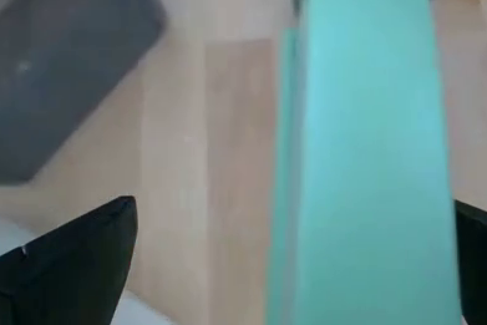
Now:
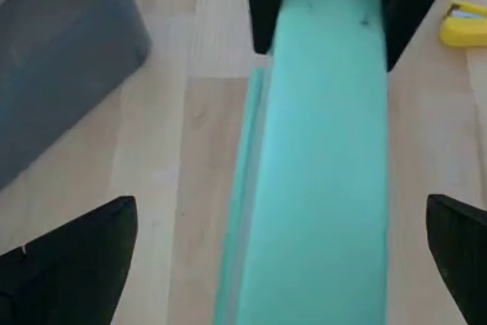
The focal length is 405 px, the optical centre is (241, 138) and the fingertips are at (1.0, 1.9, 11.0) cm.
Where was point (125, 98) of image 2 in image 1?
[147, 69]
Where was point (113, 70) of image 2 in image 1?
[133, 44]
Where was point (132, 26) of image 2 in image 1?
out of view
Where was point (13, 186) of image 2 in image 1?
[52, 163]
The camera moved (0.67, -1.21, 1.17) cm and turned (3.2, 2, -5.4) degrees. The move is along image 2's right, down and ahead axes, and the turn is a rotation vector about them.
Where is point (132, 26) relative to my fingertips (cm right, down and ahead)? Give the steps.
Same point in image 1: out of view, so can't triangulate
Depth by eye ≈ 24.9 cm
Right of the camera = (x - centre x) × depth / focal length = (132 - 241) × 24.9 / 405 = -6.7 cm
Down from the camera = (y - centre y) × depth / focal length = (26 - 138) × 24.9 / 405 = -6.9 cm
From the fingertips = (right, down, depth) - fingertips = (-6.7, -6.9, 24.9) - (1.0, 1.9, 11.0) = (-7.7, -8.8, 13.9) cm
Is that point where the fingertips would close? no
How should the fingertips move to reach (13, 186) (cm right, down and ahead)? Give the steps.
Same point in image 1: (52, 163)
Lens distortion: small
With the camera's turn undone = (52, 163) rotated by (-3.2, -2, 5.4) degrees = (31, 167)
Shift in y = 167 - 186 = -19 px
Pixels from centre = 167 - 138 = 29 px
Depth = (focal length × move down - pixels from centre × move ahead) / shift = (405 × (-1.21) - 29 × 1.17) / (-19) = (-490.05 - 33.93) / (-19) = -523.98 / (-19) = 27.6 cm
Right of the camera ≈ -15.7 cm
Down from the camera ≈ 3.3 cm
From the fingertips = (right, down, depth) - fingertips = (-15.7, 3.3, 27.6) - (1.0, 1.9, 11.0) = (-16.7, 1.4, 16.6) cm
Is that point where the fingertips would close? no
